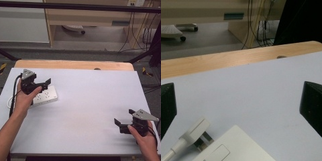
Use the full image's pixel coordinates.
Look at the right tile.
the white plug located at (192, 134) depth value (cm): 16
d(the white plug located at (192, 134), the power strip located at (235, 148)) (cm): 5
farther from viewpoint the power strip located at (235, 148) vs the point at (280, 130): point at (280, 130)
the point at (245, 37) depth estimate (cm): 167
the point at (227, 16) → the point at (245, 37) length (cm): 38
the point at (280, 130)–the point at (183, 98) distance (cm): 17
